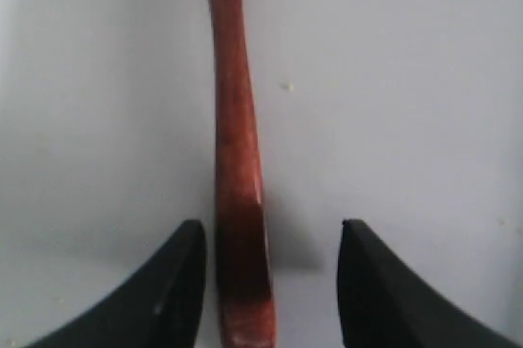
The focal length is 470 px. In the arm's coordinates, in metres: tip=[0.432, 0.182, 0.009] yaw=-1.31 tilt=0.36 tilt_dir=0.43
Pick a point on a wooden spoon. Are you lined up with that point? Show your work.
Wooden spoon: pixel (247, 319)
Going straight down, the gripper lands at: (277, 240)
Offset right in the image ≈ -0.007 m
Offset up in the image ≈ -0.020 m
Image right, in the arm's axes = (cos(yaw), sin(yaw)) = (cos(-1.31), sin(-1.31)) = (0.258, -0.966)
Image up, in the arm's axes = (-sin(yaw), cos(yaw)) = (0.966, 0.258)
Move = offset right × image right + offset up × image up = -0.007 × (0.258, -0.966) + (-0.020) × (0.966, 0.258) = (-0.021, 0.002) m
New position = tip + move = (0.432, 0.182) + (-0.021, 0.002) = (0.411, 0.184) m
Length of the move = √((-0.021)² + 0.002²) = 0.021 m
Lined up (within 0.02 m)? 0.021 ≥ 0.02, so no
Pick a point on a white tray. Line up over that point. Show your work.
White tray: pixel (424, 39)
Going straight down, the gripper lands at: (277, 240)
Offset right in the image ≈ 0.040 m
Offset up in the image ≈ 0.059 m
Image right, in the arm's axes = (cos(yaw), sin(yaw)) = (cos(-1.31), sin(-1.31)) = (0.258, -0.966)
Image up, in the arm's axes = (-sin(yaw), cos(yaw)) = (0.966, 0.258)
Move = offset right × image right + offset up × image up = 0.040 × (0.258, -0.966) + 0.059 × (0.966, 0.258) = (0.067, -0.023) m
New position = tip + move = (0.432, 0.182) + (0.067, -0.023) = (0.499, 0.159) m
Length of the move = √(0.067² + (-0.023)²) = 0.071 m
Already lined up (within 0.02 m)? 0.071 ≥ 0.02, so no
